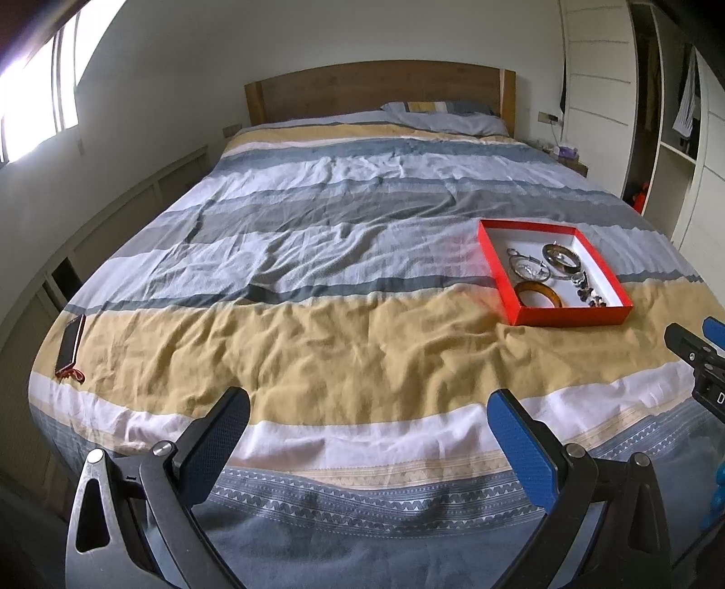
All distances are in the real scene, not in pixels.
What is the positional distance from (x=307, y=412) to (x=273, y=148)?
1.360 meters

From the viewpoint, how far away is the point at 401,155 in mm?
901

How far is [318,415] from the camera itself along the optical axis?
0.237 meters

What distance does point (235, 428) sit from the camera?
91mm

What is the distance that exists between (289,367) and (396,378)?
0.112 metres

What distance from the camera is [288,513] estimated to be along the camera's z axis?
15.7cm

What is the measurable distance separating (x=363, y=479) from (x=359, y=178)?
0.707 meters

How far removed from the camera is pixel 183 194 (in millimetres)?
1521

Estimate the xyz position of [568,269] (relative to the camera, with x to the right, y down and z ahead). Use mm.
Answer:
(321, -63, 361)

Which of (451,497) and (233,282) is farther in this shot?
(233,282)

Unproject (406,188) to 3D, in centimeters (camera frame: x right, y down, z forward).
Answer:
(9.3, -29.0, 62.6)

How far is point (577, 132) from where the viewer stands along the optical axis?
1295 millimetres

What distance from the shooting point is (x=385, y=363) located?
266 mm

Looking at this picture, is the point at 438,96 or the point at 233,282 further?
the point at 438,96

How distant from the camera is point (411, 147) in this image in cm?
101.2

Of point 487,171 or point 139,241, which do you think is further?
point 487,171

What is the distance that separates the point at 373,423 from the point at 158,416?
0.248 metres

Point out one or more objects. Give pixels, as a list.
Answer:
- red strap (73, 374)
- low wall ledge (113, 204)
